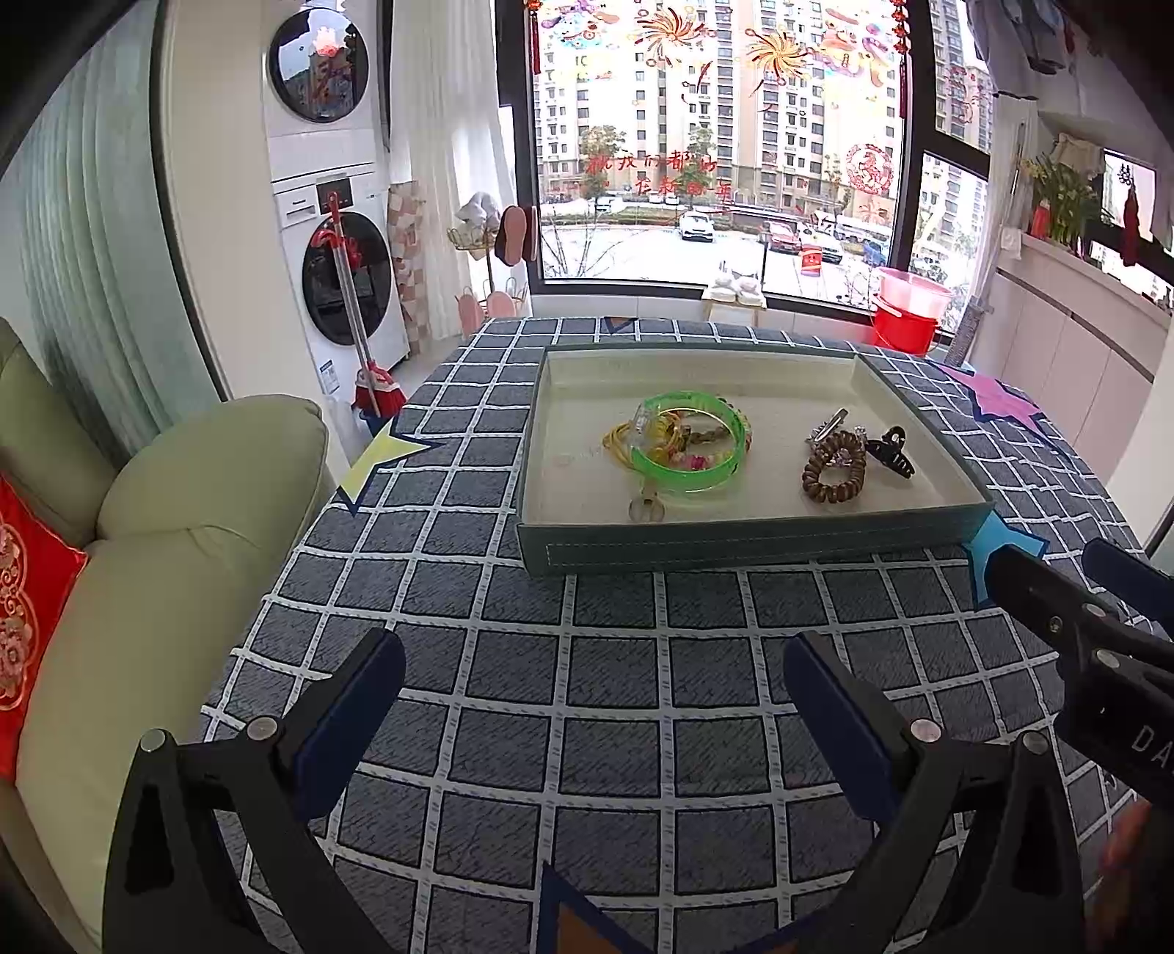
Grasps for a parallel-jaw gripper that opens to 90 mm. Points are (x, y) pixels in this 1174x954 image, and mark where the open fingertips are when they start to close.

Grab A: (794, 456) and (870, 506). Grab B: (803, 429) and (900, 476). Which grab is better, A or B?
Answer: A

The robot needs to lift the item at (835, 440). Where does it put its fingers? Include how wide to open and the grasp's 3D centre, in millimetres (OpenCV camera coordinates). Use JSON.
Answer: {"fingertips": [[797, 457], [875, 496]], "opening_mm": 59, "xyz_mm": [158, -16, 263]}

